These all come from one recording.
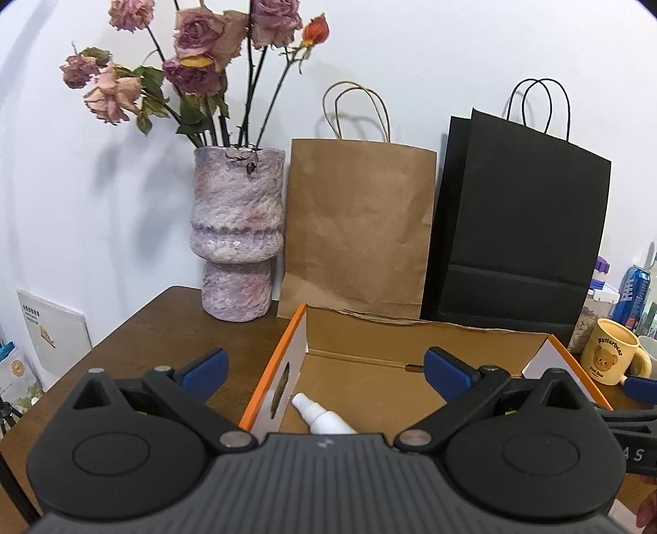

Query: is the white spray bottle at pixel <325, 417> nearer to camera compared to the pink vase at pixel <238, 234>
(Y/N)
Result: Y
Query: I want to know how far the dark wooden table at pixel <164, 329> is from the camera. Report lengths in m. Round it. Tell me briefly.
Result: 0.38 m from the camera.
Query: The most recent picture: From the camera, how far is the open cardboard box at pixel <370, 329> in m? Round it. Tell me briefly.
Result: Roughly 0.35 m.
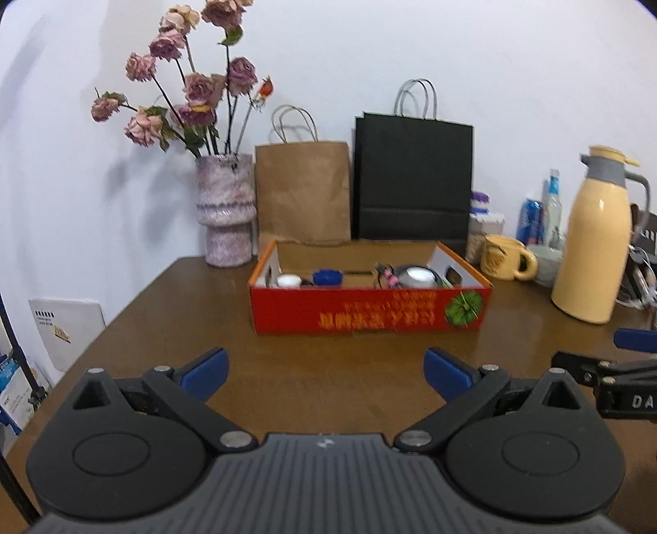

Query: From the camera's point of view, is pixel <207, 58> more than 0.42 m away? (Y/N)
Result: Y
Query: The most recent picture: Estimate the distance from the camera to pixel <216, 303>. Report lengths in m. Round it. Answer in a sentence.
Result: It's about 0.49 m away.
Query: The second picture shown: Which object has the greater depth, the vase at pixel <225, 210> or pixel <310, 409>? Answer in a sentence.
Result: The vase at pixel <225, 210> is the more distant one.
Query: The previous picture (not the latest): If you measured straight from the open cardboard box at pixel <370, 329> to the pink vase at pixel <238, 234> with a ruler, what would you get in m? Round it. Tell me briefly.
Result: Looks like 0.20 m.
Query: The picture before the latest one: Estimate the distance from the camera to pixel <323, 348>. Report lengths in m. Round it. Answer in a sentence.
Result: It's roughly 0.37 m from the lens.
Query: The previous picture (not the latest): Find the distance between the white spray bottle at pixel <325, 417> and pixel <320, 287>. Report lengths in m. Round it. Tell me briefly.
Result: Approximately 0.23 m.
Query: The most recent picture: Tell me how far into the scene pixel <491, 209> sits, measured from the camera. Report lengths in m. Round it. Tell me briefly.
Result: 0.75 m.
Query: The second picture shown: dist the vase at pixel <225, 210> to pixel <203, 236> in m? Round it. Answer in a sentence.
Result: They're about 0.18 m apart.
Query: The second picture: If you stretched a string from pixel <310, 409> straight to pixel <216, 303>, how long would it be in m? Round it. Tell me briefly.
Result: 0.28 m
